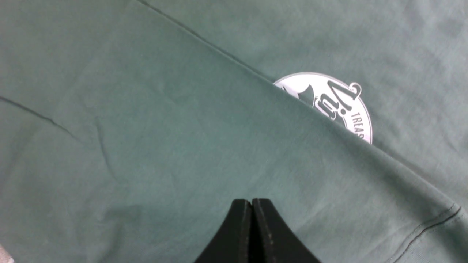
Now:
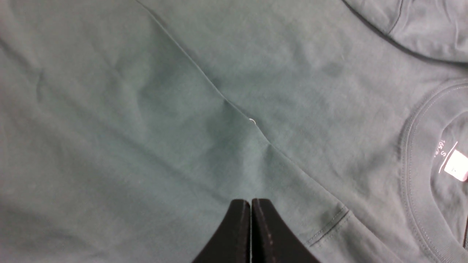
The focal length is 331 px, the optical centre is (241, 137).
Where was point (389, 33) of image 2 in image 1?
out of view
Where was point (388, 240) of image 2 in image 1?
out of view
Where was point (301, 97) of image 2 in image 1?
[413, 59]
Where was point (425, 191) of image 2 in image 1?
out of view
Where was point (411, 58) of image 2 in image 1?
out of view
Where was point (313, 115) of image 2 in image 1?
[427, 79]
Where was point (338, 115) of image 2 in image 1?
[456, 80]
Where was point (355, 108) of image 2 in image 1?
out of view
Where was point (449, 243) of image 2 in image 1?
out of view
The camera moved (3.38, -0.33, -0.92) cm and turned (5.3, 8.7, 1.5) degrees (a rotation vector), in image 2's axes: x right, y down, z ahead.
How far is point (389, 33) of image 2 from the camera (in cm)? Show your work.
In image 1: out of view, so can't triangulate
Depth by eye ≈ 28.1 cm
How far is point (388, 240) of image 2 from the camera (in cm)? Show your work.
In image 1: out of view, so can't triangulate
Depth by eye ≈ 23.2 cm
